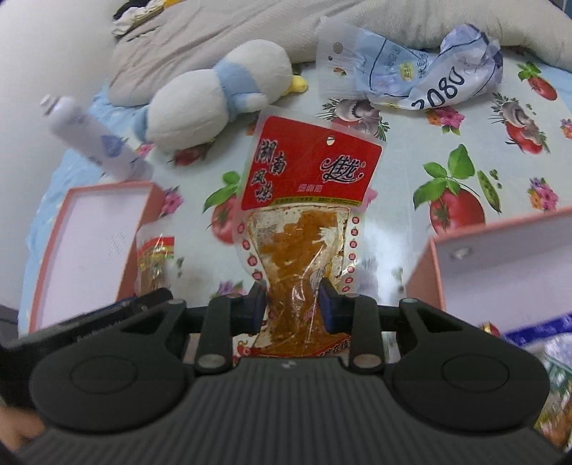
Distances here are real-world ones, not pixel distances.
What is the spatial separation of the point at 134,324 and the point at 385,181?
0.906 feet

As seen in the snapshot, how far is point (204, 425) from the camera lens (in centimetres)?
3.6

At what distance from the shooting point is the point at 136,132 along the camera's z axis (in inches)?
14.10

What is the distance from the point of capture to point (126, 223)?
37.1 centimetres

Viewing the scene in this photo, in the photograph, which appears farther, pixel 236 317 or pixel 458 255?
pixel 458 255

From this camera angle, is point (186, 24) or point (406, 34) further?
point (186, 24)

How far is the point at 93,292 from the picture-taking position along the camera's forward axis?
0.335 metres

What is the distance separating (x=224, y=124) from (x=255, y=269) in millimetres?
274

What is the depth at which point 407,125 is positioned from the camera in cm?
30.5

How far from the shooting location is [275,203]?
5.32 inches

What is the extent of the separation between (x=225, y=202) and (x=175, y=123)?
12.6 centimetres

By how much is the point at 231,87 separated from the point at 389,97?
0.213 m

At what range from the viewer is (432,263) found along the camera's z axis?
0.136 metres

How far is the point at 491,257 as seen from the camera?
17.7 centimetres

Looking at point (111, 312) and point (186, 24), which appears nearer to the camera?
point (111, 312)

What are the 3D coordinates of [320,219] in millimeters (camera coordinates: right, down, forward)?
(16, -1, 142)

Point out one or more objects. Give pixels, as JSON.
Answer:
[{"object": "red printed header", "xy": [307, 172]}]

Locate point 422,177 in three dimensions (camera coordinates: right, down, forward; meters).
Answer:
(0.151, -0.051, 0.273)
